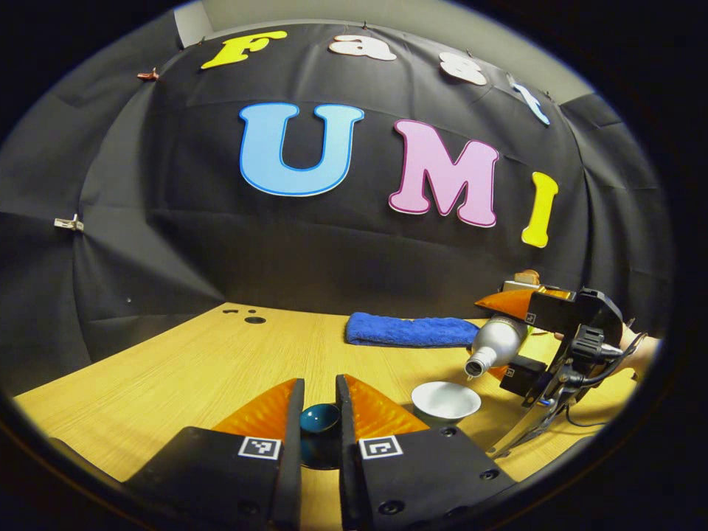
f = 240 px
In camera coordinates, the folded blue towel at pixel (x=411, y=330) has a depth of fifty-one centimetres.
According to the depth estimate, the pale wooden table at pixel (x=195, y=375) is twenty-two centimetres from the camera.
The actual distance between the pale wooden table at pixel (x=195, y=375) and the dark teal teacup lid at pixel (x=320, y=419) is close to twenty-three centimetres.
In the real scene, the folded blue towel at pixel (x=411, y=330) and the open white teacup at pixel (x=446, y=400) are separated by thirty-one centimetres, point to point.
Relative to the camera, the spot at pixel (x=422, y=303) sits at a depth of sixty-eight centimetres.
